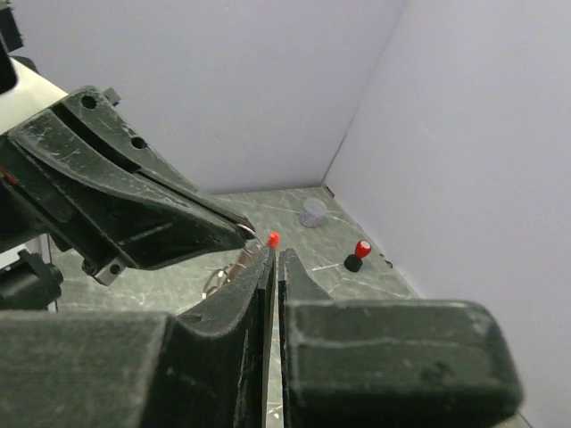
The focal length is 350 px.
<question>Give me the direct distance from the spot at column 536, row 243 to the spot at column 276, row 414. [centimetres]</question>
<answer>54.7 centimetres.</answer>
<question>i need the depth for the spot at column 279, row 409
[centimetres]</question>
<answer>53.3 centimetres.</answer>
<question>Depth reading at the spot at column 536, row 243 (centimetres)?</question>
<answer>64.0 centimetres.</answer>
